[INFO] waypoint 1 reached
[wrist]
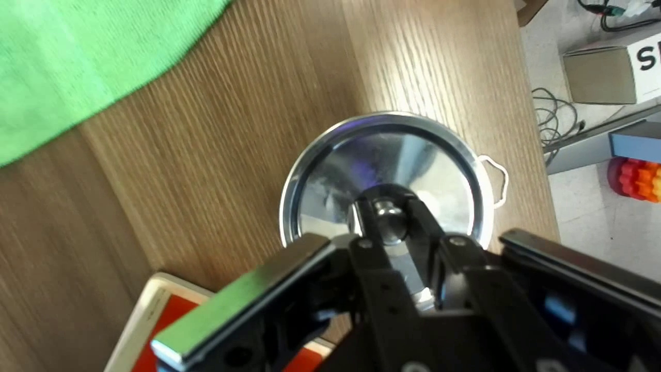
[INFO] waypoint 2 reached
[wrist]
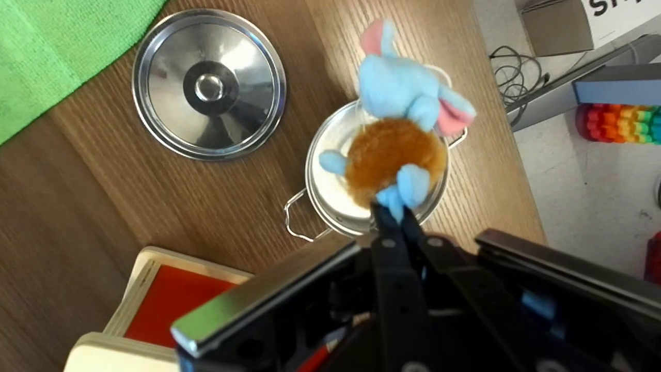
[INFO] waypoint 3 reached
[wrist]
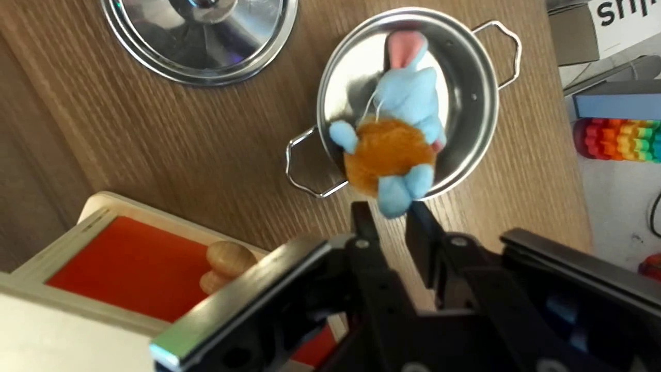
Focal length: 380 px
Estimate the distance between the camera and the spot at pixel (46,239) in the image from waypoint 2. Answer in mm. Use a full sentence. The spot at pixel (46,239) in the image from waypoint 2 sits about 262mm away.
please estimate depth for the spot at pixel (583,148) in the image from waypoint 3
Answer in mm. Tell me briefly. It's 1081mm away.
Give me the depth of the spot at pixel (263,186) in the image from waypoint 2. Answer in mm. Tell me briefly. Around 276mm.
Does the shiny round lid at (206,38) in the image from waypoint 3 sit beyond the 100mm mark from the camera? Yes.
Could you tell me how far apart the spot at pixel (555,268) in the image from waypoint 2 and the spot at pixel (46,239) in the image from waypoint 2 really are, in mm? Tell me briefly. Straight line: 303mm.
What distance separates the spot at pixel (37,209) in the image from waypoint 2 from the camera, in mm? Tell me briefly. I'd say 257mm.
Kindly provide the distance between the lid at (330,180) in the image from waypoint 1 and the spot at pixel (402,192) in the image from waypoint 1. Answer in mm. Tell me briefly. I get 33mm.
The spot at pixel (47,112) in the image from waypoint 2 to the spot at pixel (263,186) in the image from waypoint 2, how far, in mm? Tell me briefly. About 145mm, straight-line.
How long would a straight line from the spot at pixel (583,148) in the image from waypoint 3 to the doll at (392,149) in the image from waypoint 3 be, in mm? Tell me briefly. Best guess: 1140mm.
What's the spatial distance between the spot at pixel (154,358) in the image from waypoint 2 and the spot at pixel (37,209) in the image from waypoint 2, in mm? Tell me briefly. Somewhere around 157mm.
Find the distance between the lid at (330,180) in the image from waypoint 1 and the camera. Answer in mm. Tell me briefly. Roughly 175mm.
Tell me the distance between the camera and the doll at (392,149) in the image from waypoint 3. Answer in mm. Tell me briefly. Roughly 181mm from the viewpoint.
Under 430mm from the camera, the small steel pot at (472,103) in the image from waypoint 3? Yes.
